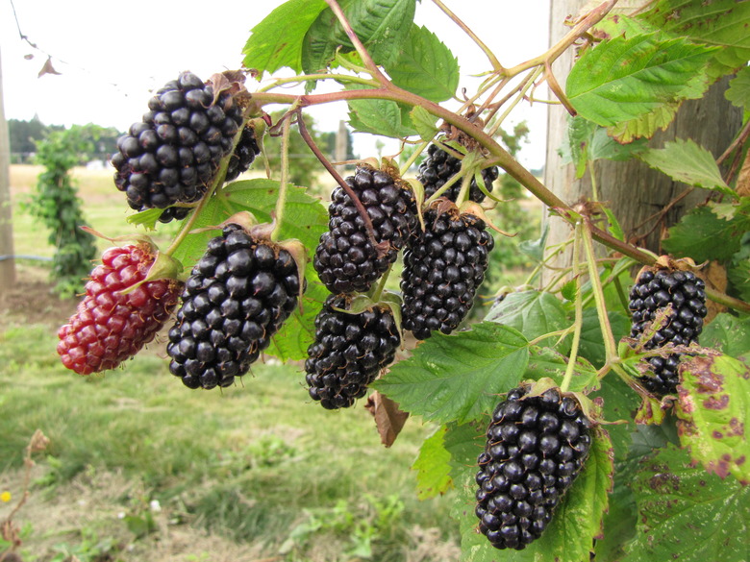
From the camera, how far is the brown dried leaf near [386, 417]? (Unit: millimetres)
222mm

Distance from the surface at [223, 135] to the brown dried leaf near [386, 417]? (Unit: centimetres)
9.6cm

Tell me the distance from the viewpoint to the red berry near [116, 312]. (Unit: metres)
0.176m

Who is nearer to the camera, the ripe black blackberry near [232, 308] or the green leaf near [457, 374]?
the ripe black blackberry

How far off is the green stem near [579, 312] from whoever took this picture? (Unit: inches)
7.5in

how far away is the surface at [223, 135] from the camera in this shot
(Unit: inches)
6.3in

